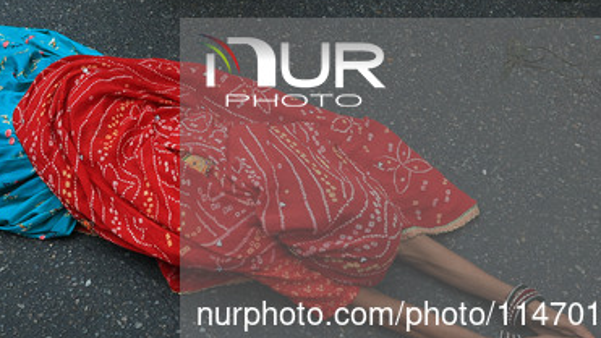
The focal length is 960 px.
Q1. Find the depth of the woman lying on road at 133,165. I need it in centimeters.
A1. 178.7cm

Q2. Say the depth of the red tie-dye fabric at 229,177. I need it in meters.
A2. 1.711m

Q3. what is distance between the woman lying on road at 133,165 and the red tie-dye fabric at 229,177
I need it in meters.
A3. 0.192m

